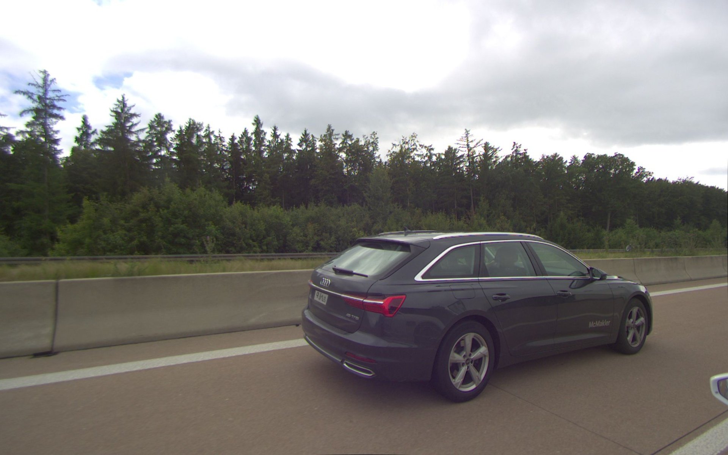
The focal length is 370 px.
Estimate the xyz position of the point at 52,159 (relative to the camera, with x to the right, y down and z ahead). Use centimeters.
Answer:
(-4709, -1015, 5600)

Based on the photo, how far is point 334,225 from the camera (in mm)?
48773

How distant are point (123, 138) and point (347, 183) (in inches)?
1621

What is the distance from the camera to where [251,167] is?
249ft

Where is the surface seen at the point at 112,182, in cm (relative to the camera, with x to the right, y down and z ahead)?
(-4467, -812, 6550)

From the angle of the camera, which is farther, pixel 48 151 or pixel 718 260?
pixel 48 151

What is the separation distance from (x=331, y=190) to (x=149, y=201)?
43461 millimetres

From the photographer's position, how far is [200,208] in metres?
37.9

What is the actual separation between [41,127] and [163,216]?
37.0 meters

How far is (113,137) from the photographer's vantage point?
213 feet

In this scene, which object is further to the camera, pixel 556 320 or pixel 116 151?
pixel 116 151

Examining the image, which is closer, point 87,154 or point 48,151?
point 48,151

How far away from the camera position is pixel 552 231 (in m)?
73.4

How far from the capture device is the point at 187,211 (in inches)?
1440

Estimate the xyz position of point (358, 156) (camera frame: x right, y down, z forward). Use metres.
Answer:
(-1.70, -14.45, 75.84)

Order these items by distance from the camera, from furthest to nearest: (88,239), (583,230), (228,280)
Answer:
(583,230) > (88,239) > (228,280)

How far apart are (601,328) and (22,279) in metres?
8.09

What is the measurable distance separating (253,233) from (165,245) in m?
8.40

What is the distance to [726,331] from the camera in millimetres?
5804

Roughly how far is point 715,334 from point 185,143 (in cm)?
8379

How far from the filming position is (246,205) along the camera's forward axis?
39610 mm

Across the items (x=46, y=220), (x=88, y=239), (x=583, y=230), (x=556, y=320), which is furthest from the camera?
(x=583, y=230)

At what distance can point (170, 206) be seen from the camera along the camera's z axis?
35676 mm
